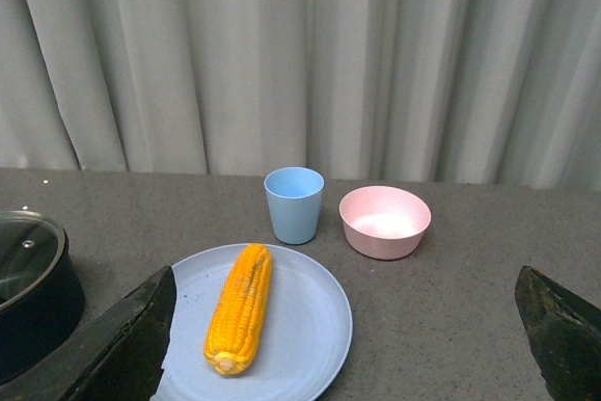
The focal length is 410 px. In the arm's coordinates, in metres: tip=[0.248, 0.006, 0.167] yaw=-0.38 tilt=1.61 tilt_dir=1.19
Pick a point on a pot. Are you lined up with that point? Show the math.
Pot: at (27, 293)
Going straight down, the gripper lands: below the picture
Offset right in the picture ~ -0.258 m
Offset up in the picture ~ 0.196 m
Picture right, in the arm's axes = (cos(yaw), sin(yaw)) = (cos(-0.38), sin(-0.38)) = (0.929, -0.371)
Picture up, in the arm's axes = (-sin(yaw), cos(yaw)) = (0.371, 0.929)
Move = offset right * picture right + offset up * picture up = -0.258 * (0.929, -0.371) + 0.196 * (0.371, 0.929) = (-0.167, 0.278) m
Target = tip + move = (0.248, 0.006) + (-0.167, 0.278) = (0.081, 0.284) m
Length of the move = sqrt((-0.167)**2 + 0.278**2) = 0.324 m
Lined up (within 0.02 m)? 0.324 >= 0.02, so no
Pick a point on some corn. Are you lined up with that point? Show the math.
Corn: at (235, 328)
Going straight down, the gripper lands: below the picture
Offset right in the picture ~ -0.075 m
Offset up in the picture ~ 0.191 m
Picture right, in the arm's axes = (cos(yaw), sin(yaw)) = (cos(-0.38), sin(-0.38)) = (0.929, -0.371)
Picture up, in the arm's axes = (-sin(yaw), cos(yaw)) = (0.371, 0.929)
Move = offset right * picture right + offset up * picture up = -0.075 * (0.929, -0.371) + 0.191 * (0.371, 0.929) = (0.001, 0.205) m
Target = tip + move = (0.248, 0.006) + (0.001, 0.205) = (0.249, 0.211) m
Length of the move = sqrt(0.001**2 + 0.205**2) = 0.205 m
Lined up (within 0.02 m)? 0.205 >= 0.02, so no
